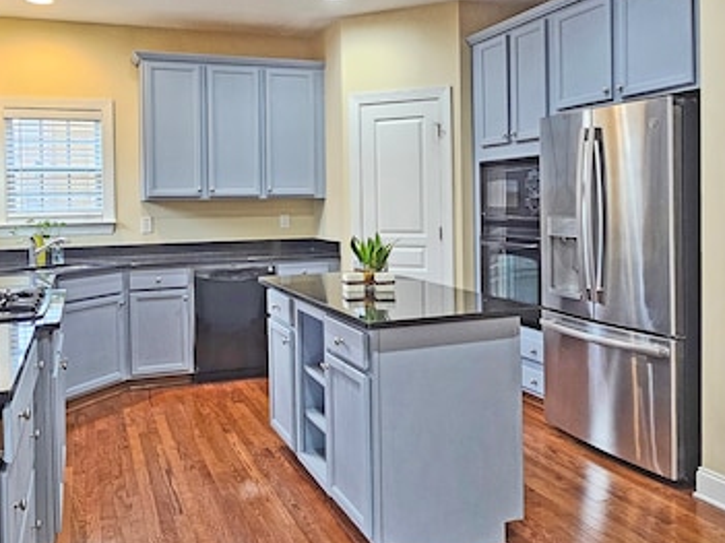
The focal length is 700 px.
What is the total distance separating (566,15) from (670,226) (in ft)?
4.85

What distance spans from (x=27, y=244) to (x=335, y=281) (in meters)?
2.76

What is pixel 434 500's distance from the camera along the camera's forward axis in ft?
8.64

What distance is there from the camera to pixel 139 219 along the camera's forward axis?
5.42m

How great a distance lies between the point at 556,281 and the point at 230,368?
99.1 inches

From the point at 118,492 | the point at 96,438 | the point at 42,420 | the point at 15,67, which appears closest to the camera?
the point at 42,420

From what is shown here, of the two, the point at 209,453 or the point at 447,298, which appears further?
the point at 209,453

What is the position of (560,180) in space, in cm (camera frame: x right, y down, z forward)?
(105, -49, 373)

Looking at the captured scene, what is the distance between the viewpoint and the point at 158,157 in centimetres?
519

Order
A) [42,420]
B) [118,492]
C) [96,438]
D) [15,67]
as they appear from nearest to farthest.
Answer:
[42,420], [118,492], [96,438], [15,67]

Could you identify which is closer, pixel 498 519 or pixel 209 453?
pixel 498 519

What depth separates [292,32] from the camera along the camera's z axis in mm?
5616

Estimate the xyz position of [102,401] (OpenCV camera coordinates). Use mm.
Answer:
(-1724, 846, 4669)

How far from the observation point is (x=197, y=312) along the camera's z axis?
16.6 ft

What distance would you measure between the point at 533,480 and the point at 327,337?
50.0 inches

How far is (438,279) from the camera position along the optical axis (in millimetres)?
5112

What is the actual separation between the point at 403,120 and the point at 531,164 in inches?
46.2

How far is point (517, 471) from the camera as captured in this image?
9.09 feet

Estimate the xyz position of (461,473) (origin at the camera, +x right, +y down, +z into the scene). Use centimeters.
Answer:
(36, 73, 267)

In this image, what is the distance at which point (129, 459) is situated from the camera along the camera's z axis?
12.0 ft

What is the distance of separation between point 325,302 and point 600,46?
209cm

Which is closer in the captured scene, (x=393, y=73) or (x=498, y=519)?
(x=498, y=519)

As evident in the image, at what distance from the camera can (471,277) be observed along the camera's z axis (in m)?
5.06
